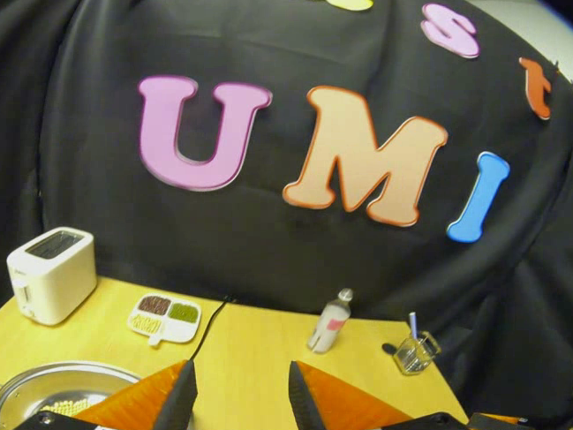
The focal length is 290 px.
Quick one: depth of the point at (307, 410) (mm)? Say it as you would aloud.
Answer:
eighty-seven millimetres
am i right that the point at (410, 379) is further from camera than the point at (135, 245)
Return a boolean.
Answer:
false
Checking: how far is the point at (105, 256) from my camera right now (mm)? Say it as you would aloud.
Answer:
seven hundred nine millimetres
